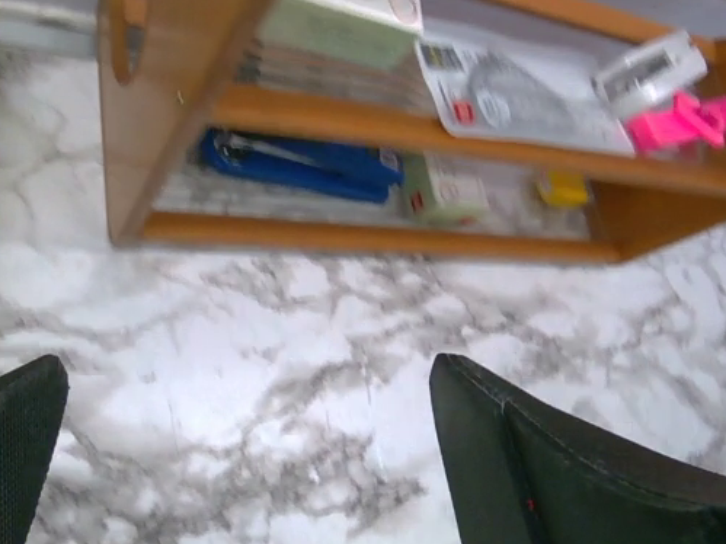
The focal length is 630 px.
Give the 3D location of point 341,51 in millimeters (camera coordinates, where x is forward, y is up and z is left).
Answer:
(323, 111, 12)

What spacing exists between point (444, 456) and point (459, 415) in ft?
0.05

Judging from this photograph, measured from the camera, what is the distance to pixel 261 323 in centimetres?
43.0

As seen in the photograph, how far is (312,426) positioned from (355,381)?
0.05 meters

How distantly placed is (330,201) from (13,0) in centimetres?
26.4

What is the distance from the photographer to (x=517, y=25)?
0.43m

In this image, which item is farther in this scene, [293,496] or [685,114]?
[685,114]

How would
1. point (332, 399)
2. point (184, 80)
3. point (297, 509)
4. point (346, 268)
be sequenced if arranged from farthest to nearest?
1. point (346, 268)
2. point (332, 399)
3. point (297, 509)
4. point (184, 80)

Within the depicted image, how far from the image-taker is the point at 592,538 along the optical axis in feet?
0.26

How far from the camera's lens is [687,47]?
19.16 inches

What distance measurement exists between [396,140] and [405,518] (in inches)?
10.34

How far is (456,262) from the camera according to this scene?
21.76 inches

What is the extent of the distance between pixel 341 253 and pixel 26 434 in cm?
37.8

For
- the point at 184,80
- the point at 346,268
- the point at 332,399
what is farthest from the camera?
the point at 346,268

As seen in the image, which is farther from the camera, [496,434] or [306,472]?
[306,472]

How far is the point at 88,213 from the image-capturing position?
388 millimetres

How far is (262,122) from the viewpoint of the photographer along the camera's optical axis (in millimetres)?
289

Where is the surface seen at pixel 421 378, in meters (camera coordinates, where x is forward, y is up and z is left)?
(0.489, -0.082, -0.043)

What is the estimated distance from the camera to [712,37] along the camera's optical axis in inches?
24.22

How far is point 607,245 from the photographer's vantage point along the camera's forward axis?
63.8cm

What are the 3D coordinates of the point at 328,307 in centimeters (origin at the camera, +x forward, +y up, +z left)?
(46.5, -2.6, 2.7)

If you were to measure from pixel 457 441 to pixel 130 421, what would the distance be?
281 mm

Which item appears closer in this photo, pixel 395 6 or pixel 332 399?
pixel 395 6
